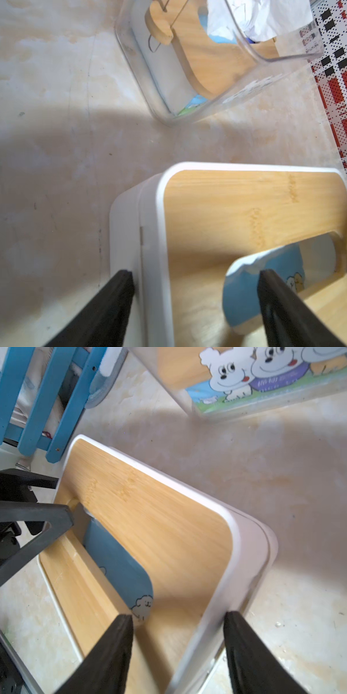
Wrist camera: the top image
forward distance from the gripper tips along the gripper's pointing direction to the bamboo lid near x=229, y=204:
24 millimeters
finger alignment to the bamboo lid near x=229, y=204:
Right 19 millimeters, then up 26 millimeters
